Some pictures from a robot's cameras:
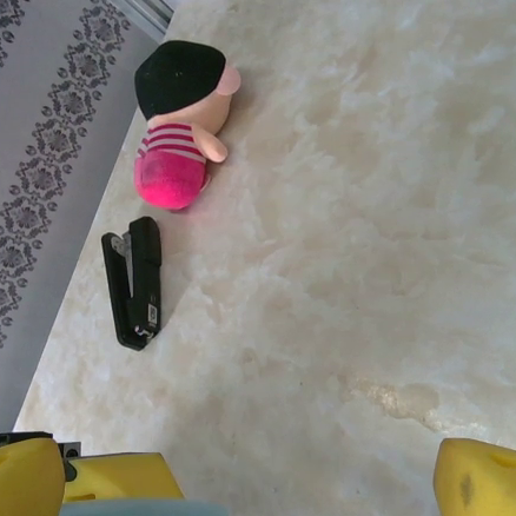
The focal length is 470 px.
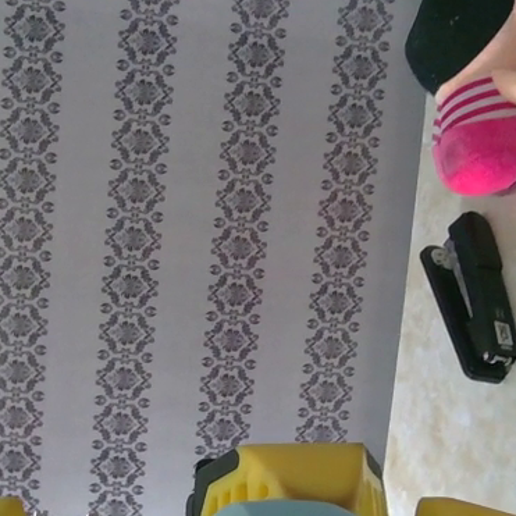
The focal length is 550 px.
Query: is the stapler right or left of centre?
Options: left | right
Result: right
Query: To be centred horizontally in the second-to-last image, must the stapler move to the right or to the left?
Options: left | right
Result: right
